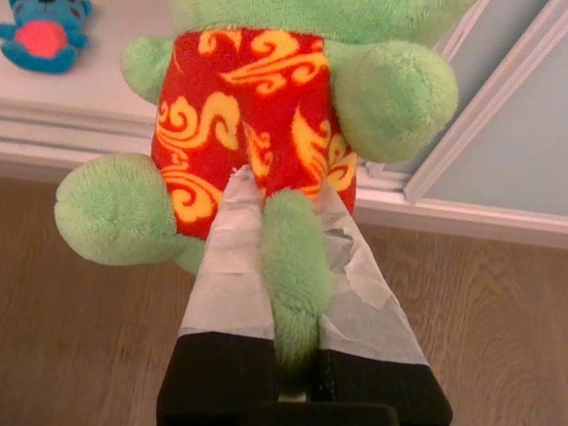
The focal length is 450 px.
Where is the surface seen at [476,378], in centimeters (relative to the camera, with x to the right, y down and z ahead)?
(29.9, 26.0, 73.9)

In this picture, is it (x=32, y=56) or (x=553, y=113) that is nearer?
(x=553, y=113)

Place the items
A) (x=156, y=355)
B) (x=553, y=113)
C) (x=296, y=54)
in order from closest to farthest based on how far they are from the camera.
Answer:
(x=296, y=54)
(x=553, y=113)
(x=156, y=355)

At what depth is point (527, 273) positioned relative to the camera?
2.729 feet

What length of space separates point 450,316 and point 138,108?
634 millimetres

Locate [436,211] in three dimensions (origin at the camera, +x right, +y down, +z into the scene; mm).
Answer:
(250, -2, 772)

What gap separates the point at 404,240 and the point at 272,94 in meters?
0.726

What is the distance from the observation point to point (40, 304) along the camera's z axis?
0.673 meters

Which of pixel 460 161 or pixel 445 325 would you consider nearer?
pixel 460 161

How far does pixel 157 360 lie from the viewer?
668 mm

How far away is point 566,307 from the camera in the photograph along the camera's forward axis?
81.6 centimetres

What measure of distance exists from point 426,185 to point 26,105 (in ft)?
2.209

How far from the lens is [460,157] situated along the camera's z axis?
63.9 centimetres

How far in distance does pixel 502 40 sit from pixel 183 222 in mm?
490

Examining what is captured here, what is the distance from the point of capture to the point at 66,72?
763 millimetres

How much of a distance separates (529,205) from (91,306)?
0.712 meters

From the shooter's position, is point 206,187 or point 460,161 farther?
point 460,161

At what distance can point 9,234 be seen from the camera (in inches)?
27.98

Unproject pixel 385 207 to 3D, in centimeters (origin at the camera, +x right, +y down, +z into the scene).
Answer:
(16.6, -0.9, 77.3)

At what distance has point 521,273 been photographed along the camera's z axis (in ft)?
2.722

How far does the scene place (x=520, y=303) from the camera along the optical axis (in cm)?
80.5

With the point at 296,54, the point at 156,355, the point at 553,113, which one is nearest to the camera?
the point at 296,54

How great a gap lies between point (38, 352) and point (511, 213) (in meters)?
0.781
